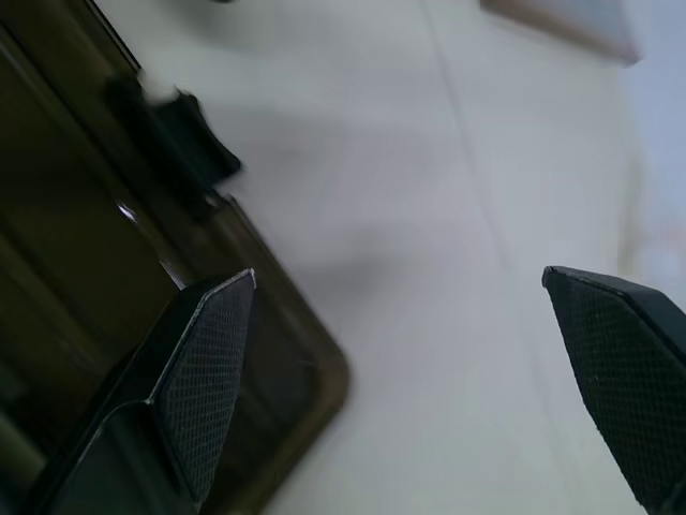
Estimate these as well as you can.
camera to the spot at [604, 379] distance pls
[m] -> About 0.078 m.
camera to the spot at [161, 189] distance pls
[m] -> About 0.142 m.
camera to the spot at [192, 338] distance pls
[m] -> About 0.067 m.
